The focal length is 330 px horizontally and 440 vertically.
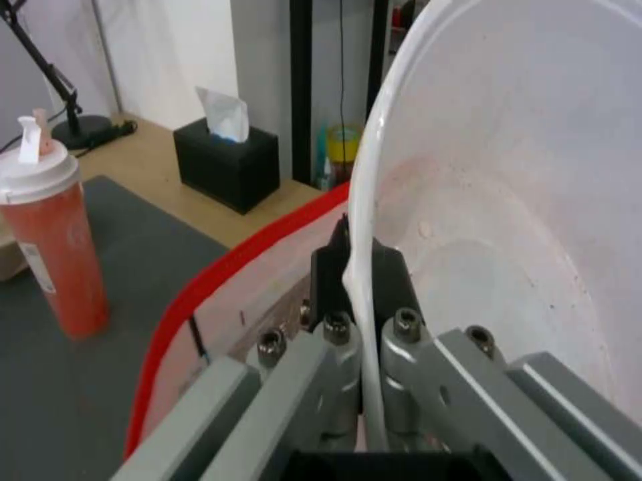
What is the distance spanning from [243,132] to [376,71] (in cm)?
77.3

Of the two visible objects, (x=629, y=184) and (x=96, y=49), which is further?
(x=96, y=49)

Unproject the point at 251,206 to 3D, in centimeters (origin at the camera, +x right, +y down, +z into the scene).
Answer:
(-14.8, -5.5, 68.7)

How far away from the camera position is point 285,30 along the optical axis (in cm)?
85.7

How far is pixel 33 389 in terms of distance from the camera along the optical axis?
401 mm

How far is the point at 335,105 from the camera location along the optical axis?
1113 mm

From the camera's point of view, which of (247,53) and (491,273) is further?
(247,53)

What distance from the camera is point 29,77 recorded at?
3.780ft

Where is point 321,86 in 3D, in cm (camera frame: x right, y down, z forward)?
(0.0, -36.1, 100.9)

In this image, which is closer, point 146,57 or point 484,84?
point 484,84

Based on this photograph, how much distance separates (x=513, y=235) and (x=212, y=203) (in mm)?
618

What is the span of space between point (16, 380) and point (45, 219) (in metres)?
0.174

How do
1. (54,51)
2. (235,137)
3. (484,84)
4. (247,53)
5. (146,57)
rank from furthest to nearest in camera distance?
(54,51), (146,57), (247,53), (235,137), (484,84)

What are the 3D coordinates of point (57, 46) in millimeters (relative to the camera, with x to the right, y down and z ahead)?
(-884, -489, 1076)

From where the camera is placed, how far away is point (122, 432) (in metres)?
0.369

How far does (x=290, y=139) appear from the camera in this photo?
1.001 meters

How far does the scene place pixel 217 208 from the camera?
26.87 inches

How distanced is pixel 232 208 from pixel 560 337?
60.2cm

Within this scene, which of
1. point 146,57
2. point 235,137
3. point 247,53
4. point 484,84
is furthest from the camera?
point 146,57

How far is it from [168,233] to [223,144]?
0.174m

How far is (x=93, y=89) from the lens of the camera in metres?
1.060

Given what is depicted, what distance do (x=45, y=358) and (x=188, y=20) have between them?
2.073 ft

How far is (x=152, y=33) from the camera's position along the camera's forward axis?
0.867 metres
